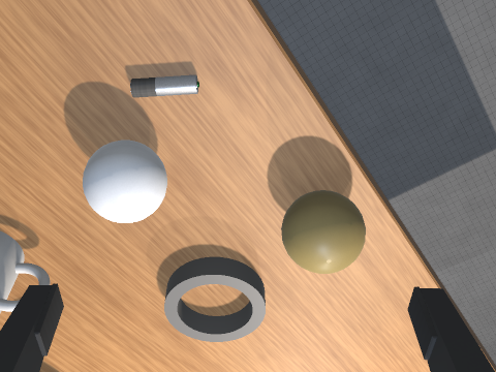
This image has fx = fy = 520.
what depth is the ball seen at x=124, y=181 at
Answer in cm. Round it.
39 cm.
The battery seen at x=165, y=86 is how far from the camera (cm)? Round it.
39 cm.
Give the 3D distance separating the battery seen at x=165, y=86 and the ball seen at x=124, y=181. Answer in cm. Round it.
8 cm.
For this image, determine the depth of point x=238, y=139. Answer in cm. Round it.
44 cm.
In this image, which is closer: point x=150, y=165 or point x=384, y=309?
Point x=150, y=165.
